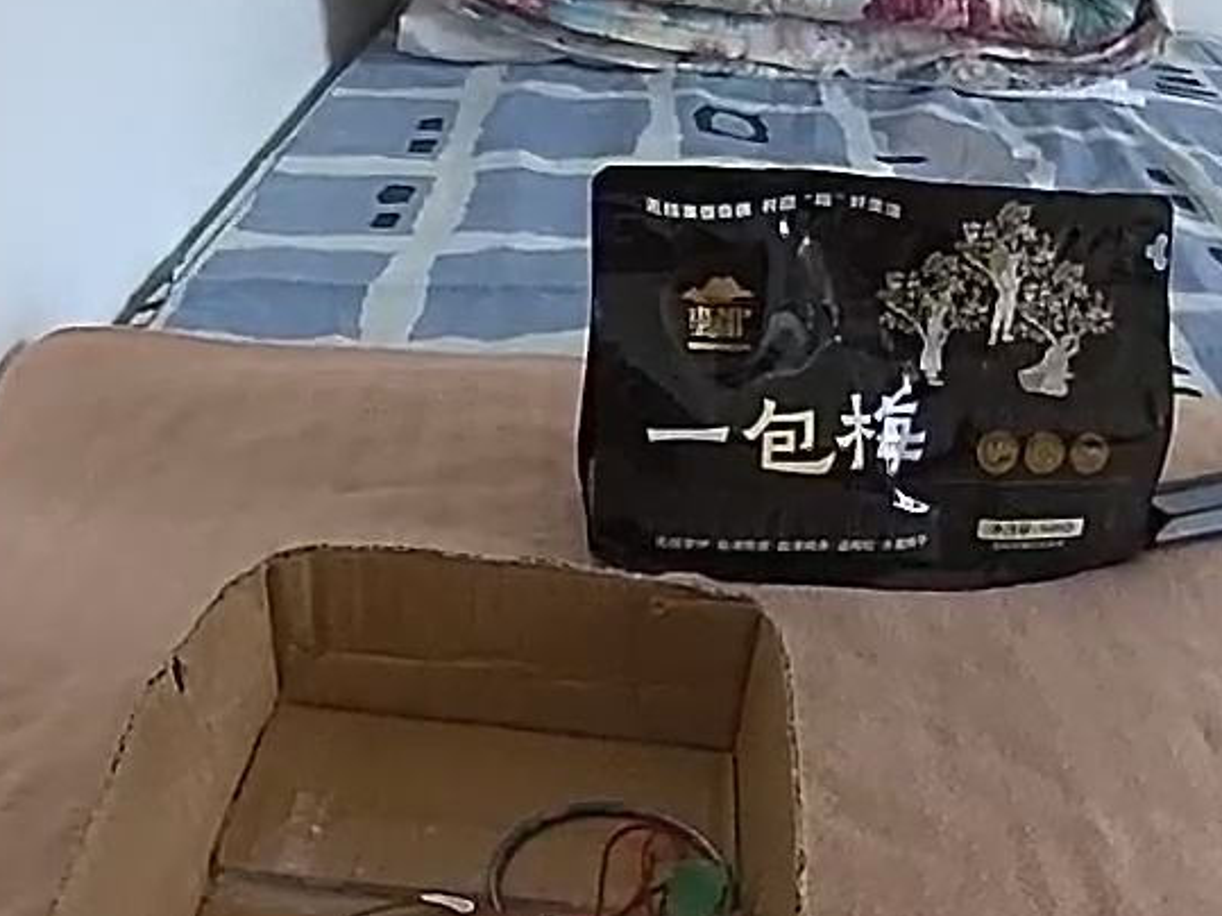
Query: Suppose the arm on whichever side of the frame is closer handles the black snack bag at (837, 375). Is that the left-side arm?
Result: no
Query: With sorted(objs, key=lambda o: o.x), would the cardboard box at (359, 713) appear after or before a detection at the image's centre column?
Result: before
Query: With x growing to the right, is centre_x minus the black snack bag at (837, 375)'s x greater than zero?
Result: no
